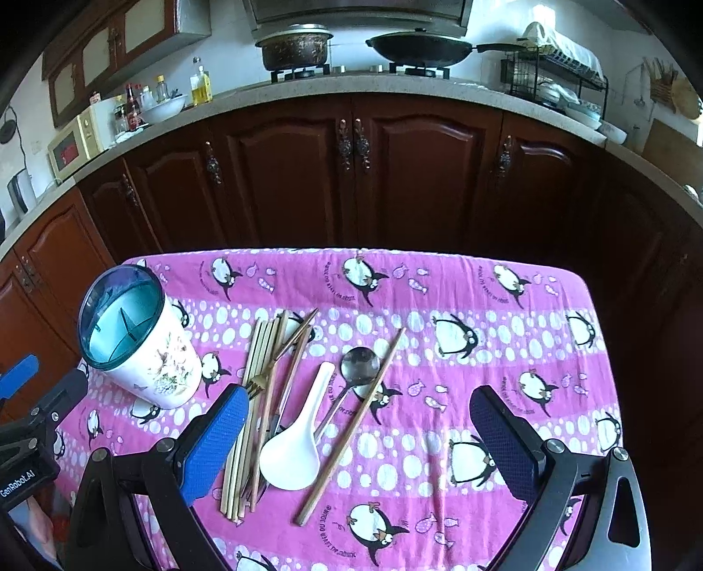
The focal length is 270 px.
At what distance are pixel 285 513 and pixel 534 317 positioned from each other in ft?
1.164

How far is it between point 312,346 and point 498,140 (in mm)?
715

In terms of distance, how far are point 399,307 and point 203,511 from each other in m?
0.317

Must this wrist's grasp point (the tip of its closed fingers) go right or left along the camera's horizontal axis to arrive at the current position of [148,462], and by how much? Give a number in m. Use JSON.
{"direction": "left", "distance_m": 0.062}

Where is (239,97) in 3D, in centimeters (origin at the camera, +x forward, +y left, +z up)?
(48.8, 29.7, 55.4)

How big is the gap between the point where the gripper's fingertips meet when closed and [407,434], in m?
0.144

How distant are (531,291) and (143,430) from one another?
522 mm

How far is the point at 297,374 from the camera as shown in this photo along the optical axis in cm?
28.7

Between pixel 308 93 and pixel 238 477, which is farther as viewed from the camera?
pixel 308 93

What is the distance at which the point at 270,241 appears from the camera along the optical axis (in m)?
0.870

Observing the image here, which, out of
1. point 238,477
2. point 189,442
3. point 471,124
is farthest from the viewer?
point 471,124

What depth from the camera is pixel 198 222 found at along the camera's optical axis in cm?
80.4

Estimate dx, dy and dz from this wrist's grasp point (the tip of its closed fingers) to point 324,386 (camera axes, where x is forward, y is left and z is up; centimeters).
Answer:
(14.5, 3.2, -4.1)

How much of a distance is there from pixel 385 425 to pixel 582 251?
105.2 centimetres

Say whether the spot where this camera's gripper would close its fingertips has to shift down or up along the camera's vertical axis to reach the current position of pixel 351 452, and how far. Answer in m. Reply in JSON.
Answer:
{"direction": "down", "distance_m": 0.094}

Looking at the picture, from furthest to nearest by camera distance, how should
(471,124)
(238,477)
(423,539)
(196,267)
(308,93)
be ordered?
1. (471,124)
2. (308,93)
3. (196,267)
4. (238,477)
5. (423,539)

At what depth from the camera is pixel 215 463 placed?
7.8 centimetres

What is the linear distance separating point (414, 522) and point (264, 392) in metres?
0.199

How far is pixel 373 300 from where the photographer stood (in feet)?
1.066

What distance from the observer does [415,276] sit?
0.321 m

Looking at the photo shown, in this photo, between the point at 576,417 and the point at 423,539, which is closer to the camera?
the point at 423,539

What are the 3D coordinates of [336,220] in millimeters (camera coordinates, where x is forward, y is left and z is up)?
(799, 54, 283)

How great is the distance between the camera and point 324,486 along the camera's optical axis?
206 millimetres

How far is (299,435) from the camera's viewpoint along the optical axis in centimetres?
24.1

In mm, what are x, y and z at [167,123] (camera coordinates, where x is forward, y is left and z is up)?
(505, 550, 558)

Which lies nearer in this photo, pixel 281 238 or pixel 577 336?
pixel 577 336

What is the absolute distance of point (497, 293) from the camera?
306 mm
